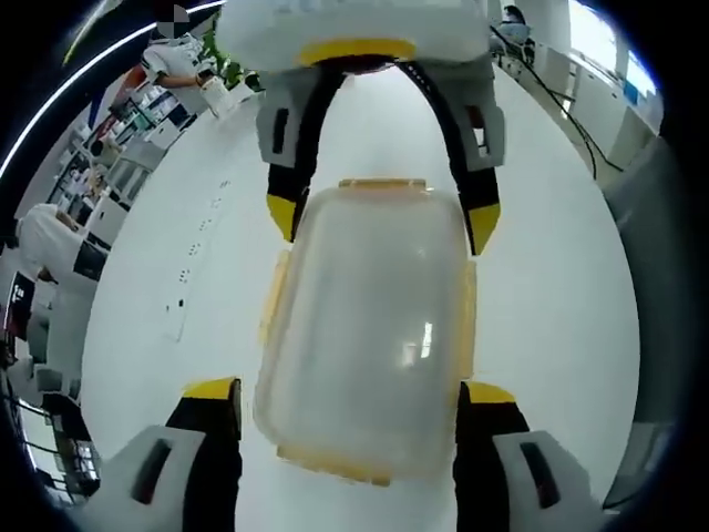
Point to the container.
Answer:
(366, 333)

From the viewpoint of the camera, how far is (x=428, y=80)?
73 millimetres

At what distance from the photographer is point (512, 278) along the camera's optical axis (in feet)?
0.566

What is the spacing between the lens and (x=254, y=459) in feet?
0.518

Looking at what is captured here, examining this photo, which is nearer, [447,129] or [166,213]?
[447,129]

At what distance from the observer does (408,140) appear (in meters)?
0.272

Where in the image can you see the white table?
(554, 321)

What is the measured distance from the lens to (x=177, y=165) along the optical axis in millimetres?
489

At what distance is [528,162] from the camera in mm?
217

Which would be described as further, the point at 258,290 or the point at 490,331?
the point at 258,290

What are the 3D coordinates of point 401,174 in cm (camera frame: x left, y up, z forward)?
(-5.8, 11.4, 24.8)

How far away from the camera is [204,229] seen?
0.302 m

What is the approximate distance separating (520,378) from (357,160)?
296 millimetres

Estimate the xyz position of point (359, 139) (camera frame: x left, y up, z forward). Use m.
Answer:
(-0.012, 0.193, 0.295)

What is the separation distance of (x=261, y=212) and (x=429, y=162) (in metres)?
0.217

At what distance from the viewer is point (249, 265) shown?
0.247 m

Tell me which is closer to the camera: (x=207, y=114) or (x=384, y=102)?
(x=384, y=102)

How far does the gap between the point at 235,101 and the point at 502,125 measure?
0.866m

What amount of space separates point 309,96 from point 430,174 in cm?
19.3
